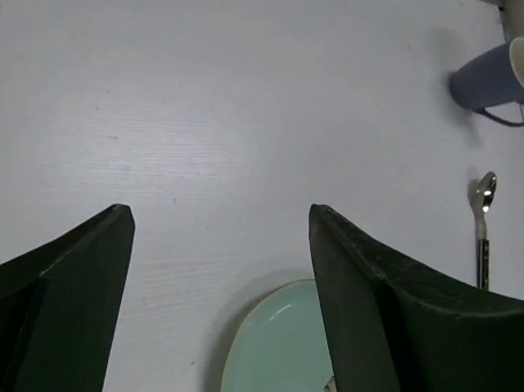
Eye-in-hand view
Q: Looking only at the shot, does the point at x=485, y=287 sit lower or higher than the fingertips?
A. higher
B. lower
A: B
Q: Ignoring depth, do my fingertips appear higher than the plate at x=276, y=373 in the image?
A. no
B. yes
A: B
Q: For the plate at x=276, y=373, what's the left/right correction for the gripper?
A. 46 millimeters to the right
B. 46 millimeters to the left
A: A
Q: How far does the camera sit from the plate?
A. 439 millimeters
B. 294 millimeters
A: A
